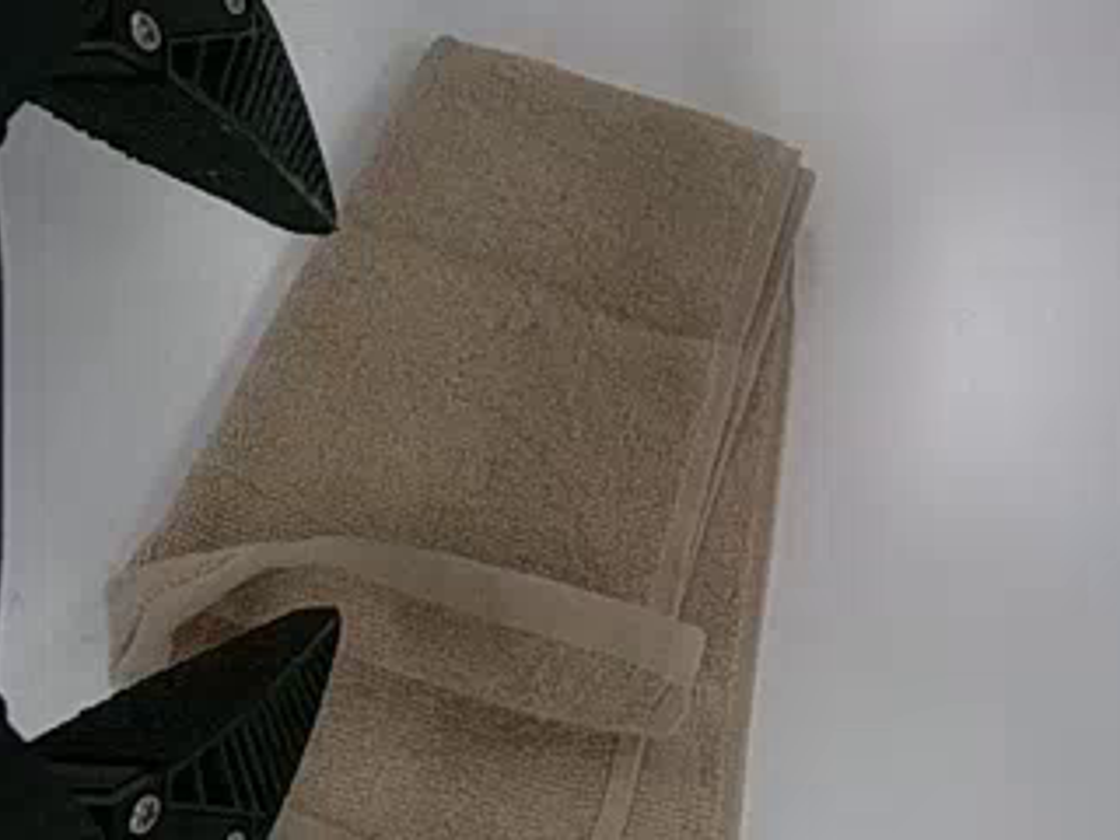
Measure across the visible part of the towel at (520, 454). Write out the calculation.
Physical size ~ 20.0 cm
Endpoints: (220, 420), (773, 484)
Apparent size = sqrt((773 - 220)**2 + (484 - 420)**2) = 557 px
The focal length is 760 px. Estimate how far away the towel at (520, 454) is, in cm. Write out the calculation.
Depth = focal length * physical size / apparent size = 760 * 20.0 / 557 = 27.3 cm
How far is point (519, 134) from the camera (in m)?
0.328
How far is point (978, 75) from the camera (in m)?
0.417
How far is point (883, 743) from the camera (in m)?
0.274
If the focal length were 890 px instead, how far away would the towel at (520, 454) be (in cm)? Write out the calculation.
Depth = focal length * physical size / apparent size = 890 * 20.0 / 557 = 32.0 cm
